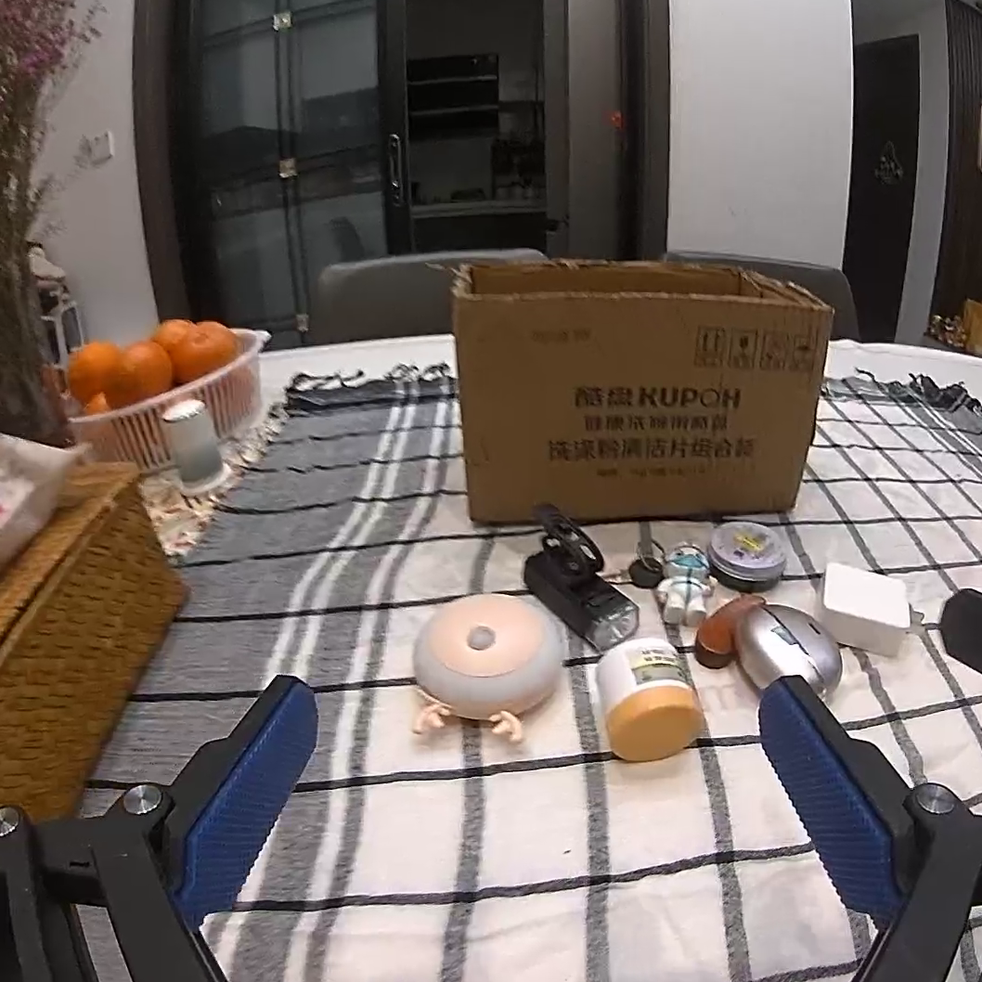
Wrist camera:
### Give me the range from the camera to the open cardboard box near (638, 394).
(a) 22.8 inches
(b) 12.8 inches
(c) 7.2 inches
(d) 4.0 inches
(b)

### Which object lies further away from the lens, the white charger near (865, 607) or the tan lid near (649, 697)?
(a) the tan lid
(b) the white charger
(b)

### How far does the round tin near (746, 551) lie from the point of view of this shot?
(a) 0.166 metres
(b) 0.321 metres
(b)

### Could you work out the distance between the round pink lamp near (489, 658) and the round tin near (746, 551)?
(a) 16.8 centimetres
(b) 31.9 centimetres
(a)

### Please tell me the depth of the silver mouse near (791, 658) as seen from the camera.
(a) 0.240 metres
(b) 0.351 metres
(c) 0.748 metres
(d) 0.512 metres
(a)

